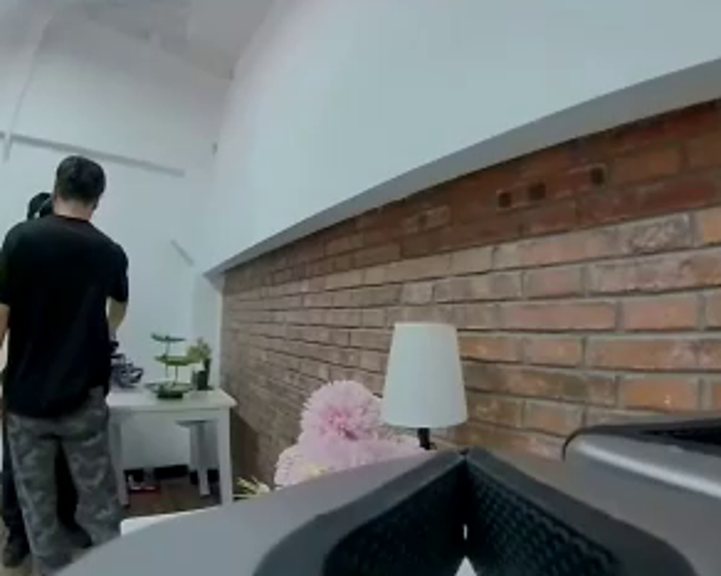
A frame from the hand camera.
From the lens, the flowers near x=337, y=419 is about 27.2 cm away.
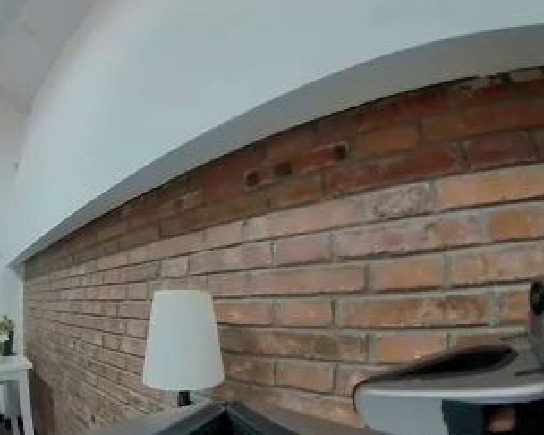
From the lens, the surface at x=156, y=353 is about 39.0 cm away.
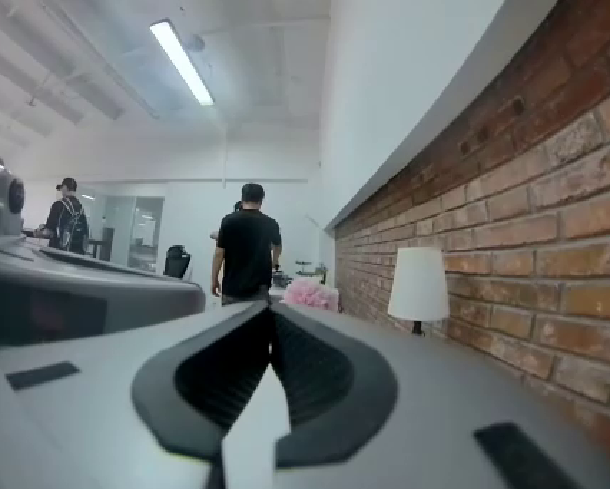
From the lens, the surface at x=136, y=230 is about 292.9 cm away.
